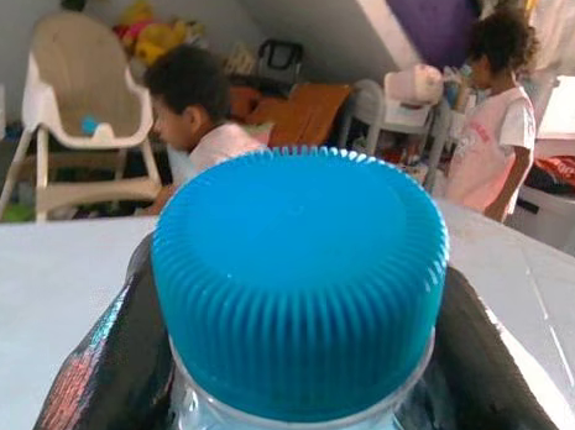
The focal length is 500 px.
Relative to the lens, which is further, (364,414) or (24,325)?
(24,325)

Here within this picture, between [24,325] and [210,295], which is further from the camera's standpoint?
[24,325]

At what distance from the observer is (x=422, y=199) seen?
2.68 inches

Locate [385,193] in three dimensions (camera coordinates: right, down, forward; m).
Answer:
(0.013, -0.003, 0.068)

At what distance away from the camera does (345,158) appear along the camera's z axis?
2.89 inches

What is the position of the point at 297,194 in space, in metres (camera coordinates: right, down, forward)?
(0.001, -0.003, 0.067)

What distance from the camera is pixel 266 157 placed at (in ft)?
0.240

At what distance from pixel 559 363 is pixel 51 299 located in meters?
0.424

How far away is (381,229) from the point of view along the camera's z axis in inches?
2.46

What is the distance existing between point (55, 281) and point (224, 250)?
39.6 centimetres

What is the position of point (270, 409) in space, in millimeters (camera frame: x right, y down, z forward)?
(-2, 23, 59)

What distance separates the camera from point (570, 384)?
41.3 cm

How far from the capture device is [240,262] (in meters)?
0.058

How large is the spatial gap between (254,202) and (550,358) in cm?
46.1

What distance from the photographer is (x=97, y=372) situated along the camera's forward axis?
58 mm

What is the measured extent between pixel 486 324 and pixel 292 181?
0.108 feet

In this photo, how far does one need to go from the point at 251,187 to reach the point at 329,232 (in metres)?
0.013

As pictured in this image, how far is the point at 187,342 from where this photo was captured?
0.196ft

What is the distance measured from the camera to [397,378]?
0.062m

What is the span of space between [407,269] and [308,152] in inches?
0.97
